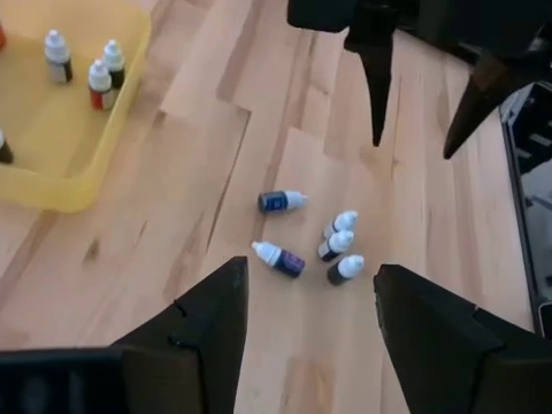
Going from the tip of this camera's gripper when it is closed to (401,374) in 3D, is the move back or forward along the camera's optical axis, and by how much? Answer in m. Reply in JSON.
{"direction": "back", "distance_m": 0.021}

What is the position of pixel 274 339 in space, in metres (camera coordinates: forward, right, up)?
(0.305, -0.001, -0.109)

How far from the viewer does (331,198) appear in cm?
39.0

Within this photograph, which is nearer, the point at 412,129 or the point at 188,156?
the point at 188,156

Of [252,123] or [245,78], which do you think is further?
[245,78]

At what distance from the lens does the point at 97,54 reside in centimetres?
37.1

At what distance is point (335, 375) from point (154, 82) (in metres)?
0.328

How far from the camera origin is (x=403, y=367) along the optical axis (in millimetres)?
87

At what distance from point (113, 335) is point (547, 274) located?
2016 millimetres

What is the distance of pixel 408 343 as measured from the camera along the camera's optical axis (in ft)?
0.276

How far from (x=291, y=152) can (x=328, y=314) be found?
6.76 inches

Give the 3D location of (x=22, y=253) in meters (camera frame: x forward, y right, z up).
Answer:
(0.274, -0.186, -0.034)

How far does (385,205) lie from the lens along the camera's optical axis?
0.409 metres

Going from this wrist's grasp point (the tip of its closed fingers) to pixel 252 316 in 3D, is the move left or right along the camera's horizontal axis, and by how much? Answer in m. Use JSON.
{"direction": "left", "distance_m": 0.031}

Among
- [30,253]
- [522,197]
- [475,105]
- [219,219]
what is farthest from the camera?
[522,197]

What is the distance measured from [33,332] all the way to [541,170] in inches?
91.66

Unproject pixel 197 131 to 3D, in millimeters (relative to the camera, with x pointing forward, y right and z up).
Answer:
(372, -78, 75)

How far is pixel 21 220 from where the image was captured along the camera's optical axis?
284 millimetres

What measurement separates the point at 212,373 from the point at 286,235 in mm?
286

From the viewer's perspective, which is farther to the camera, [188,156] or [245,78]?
[245,78]

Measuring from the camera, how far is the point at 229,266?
3.88 inches

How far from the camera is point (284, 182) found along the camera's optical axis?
380 millimetres

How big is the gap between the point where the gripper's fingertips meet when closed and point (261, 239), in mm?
235

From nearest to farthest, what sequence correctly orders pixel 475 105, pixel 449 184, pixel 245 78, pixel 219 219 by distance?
pixel 475 105 → pixel 219 219 → pixel 245 78 → pixel 449 184

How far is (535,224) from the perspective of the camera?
184.9cm

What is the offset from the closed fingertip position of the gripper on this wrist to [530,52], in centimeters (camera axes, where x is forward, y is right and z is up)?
(8.7, 12.4, 10.3)

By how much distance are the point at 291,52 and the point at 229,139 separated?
172 mm
